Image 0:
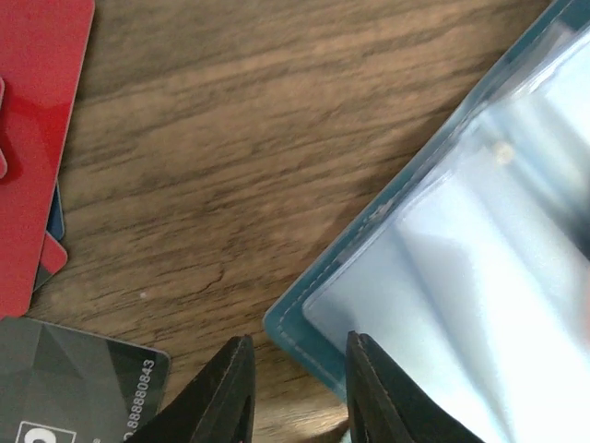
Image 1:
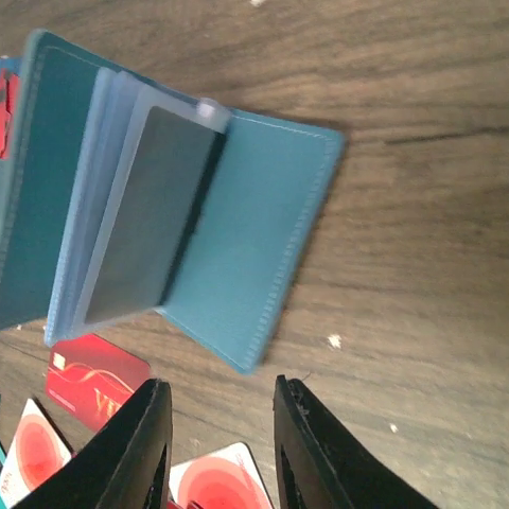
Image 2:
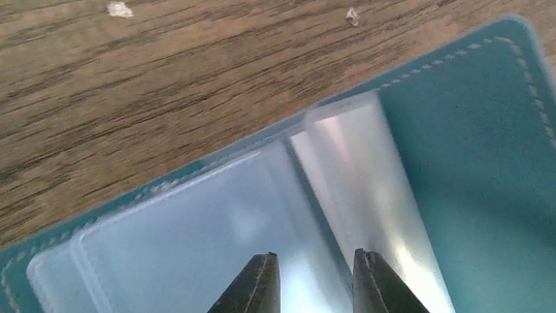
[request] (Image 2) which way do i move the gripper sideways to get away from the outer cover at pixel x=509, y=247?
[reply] left
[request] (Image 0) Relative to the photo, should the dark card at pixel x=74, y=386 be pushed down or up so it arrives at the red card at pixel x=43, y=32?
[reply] up
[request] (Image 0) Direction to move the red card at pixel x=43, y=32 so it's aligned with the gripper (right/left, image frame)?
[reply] right
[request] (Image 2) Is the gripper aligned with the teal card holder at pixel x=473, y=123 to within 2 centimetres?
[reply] no
